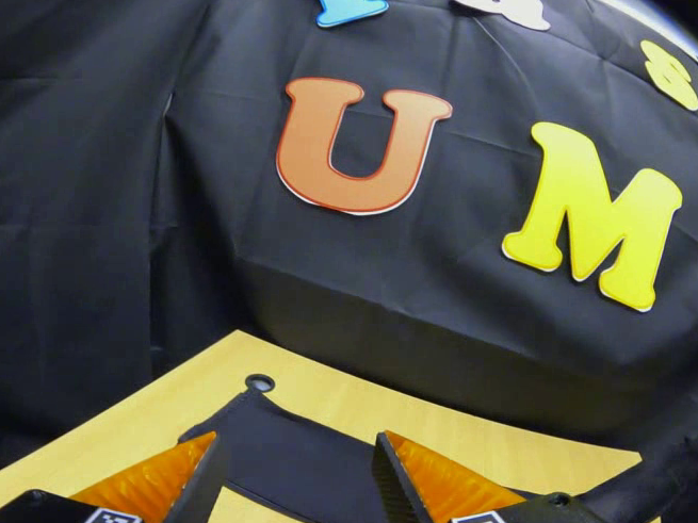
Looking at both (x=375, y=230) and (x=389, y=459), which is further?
(x=375, y=230)

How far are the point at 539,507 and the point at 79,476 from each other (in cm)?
54.3

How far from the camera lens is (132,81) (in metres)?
0.572

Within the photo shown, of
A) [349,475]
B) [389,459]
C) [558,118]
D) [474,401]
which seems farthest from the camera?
[474,401]

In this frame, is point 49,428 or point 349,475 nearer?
point 349,475

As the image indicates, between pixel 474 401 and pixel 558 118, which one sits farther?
pixel 474 401

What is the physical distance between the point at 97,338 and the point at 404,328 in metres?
0.740

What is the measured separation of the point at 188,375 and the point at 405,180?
59.1 centimetres

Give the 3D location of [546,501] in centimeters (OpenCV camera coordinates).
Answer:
(6.0, 7.3, 6.1)

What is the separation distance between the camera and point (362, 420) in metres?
0.564

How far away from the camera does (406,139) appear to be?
23.99 inches

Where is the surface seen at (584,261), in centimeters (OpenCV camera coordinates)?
(43.6, -1.7, 52.2)

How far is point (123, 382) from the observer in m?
0.737

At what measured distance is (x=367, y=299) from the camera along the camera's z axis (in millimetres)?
647

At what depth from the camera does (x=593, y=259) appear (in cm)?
51.6

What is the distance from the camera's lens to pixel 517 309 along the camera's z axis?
0.568m

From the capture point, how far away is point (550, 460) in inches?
19.98

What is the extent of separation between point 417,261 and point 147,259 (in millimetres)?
637

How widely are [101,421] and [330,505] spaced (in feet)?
1.322

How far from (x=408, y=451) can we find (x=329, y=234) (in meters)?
0.573

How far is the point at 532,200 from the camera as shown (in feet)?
1.790

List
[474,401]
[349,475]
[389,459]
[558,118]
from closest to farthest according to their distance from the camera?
[389,459], [349,475], [558,118], [474,401]

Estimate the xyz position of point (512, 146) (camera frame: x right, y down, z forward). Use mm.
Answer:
(302, -247, 548)
